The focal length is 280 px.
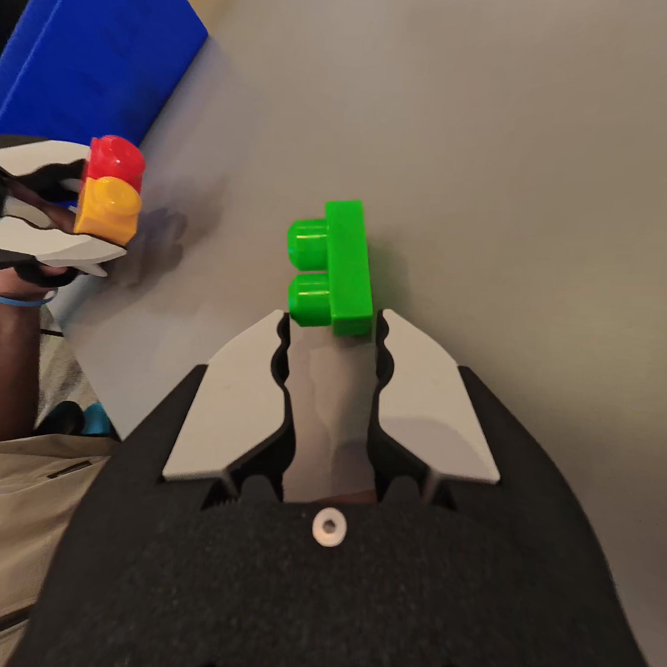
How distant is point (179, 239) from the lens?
26.5 centimetres

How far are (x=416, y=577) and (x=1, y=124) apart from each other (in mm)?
474

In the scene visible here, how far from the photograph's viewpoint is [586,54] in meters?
0.13

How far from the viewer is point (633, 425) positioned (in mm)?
100

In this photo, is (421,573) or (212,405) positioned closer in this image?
(421,573)

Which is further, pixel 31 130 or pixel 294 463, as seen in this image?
pixel 31 130

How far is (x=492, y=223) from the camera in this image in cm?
13.7

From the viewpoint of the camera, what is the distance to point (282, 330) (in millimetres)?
113

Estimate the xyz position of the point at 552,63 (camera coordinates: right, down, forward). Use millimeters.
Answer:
(109, -135, 140)

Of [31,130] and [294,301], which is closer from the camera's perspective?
[294,301]

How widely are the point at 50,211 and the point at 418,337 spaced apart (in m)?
0.34

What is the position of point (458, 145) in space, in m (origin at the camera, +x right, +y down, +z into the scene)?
(0.069, -0.104, 0.154)

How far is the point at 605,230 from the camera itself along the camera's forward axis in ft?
0.38

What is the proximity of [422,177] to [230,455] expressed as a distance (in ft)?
0.55

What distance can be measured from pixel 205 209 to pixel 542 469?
29.1cm

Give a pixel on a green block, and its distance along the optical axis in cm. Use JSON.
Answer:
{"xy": [348, 266], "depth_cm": 13.3}

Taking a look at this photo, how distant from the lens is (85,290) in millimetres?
336

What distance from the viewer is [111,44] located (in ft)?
0.93
